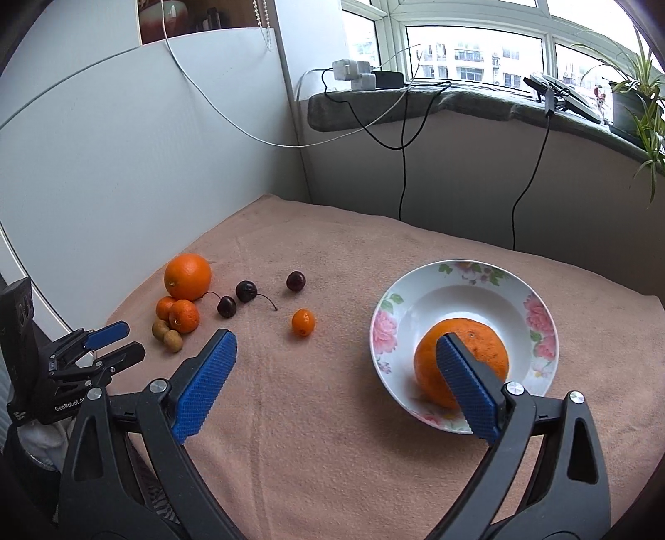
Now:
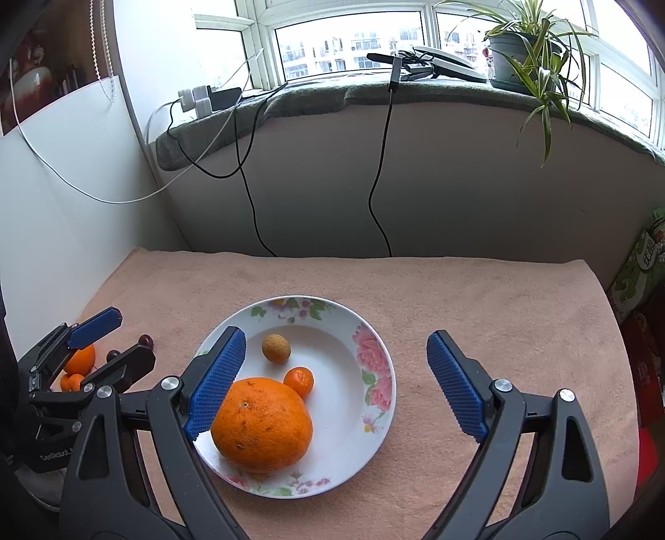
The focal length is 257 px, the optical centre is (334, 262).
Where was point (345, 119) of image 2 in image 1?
[507, 130]
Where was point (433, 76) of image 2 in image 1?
[563, 109]
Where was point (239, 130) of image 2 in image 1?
[409, 111]
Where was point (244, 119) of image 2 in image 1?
[415, 102]
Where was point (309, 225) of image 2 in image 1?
[453, 213]
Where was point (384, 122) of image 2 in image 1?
[541, 143]
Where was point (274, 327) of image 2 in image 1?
[458, 285]
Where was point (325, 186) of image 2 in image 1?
[478, 182]
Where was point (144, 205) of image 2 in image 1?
[285, 156]
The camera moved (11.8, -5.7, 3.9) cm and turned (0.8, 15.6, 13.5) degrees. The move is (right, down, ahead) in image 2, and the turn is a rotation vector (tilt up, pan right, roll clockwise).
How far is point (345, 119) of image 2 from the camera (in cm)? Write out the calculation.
In image 1: (507, 130)
Lens distortion: too large to triangulate
Depth by eye ≈ 32.7 cm
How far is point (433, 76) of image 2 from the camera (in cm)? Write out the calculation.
In image 1: (563, 109)
Lens distortion: too large to triangulate
Depth by eye ≈ 41.1 cm
